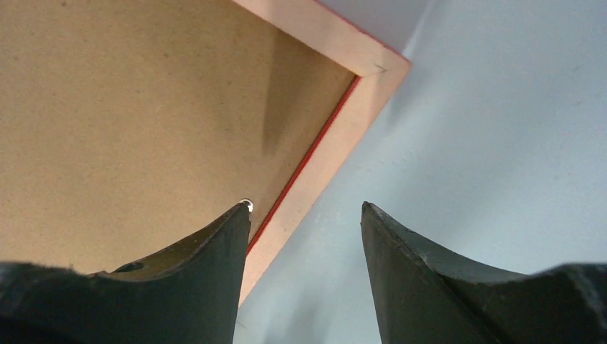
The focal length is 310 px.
### Seen from the camera, which is farther off, the spot at pixel <319, 142> or the spot at pixel <429, 266>?
spot at pixel <319, 142>

### How far into the scene is the spot at pixel <55, 263>, counting from the camera? In inches, please. Leave out the unit.
8.5

### Which sits in front relative to the camera, the spot at pixel <61, 223> or the spot at pixel <137, 142>?
spot at pixel <137, 142>

### What's the distance to the spot at pixel <81, 182> from the camera position? In inches, please. Leave out the unit.
7.0

### Work out how far the spot at pixel <289, 293> is from the camera's viewpoint. In inches, please. Leave out the unit.
9.4

### distance the spot at pixel <55, 263> and the spot at pixel <289, 293>
In inches, please. Leave out the unit.
6.7

### Based on this photo, what's the distance between the spot at pixel <81, 182> and the spot at pixel <429, 266>? In inches, please. Leave out the unit.
7.6

### Measure how far the spot at pixel <319, 142> and the spot at pixel <61, 223> are from each other. In inches, please. Leave out the unit.
7.0

